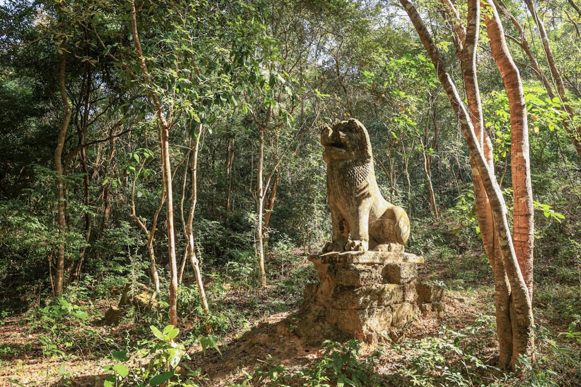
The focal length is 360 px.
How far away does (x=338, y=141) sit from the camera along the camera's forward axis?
172 inches

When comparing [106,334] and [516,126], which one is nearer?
[516,126]

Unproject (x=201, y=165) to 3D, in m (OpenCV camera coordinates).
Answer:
(-3.43, -1.10, 13.85)

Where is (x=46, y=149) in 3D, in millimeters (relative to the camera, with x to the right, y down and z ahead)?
(-6316, -1147, 9360)

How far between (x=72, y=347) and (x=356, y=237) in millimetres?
5258

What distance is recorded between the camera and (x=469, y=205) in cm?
583

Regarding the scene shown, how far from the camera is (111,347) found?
5974 mm

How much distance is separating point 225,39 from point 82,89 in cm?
648

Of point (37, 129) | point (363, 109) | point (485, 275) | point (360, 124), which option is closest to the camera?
point (360, 124)

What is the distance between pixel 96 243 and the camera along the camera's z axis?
9202 mm

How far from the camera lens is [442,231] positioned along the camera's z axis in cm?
1104

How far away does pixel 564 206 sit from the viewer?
870cm

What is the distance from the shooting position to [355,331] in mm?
3871

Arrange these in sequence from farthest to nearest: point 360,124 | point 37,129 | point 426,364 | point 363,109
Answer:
1. point 363,109
2. point 37,129
3. point 360,124
4. point 426,364

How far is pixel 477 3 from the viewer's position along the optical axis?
3346 millimetres

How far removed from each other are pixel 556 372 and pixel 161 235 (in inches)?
436

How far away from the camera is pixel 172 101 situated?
3782 mm

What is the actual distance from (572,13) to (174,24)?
9.18m

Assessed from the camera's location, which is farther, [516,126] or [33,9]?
[33,9]

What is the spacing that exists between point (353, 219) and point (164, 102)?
2.62 m

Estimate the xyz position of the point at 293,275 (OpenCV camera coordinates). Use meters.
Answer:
(0.07, 1.93, 8.42)

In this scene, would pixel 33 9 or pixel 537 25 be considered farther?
pixel 33 9

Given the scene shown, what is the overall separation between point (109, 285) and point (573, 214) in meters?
10.7
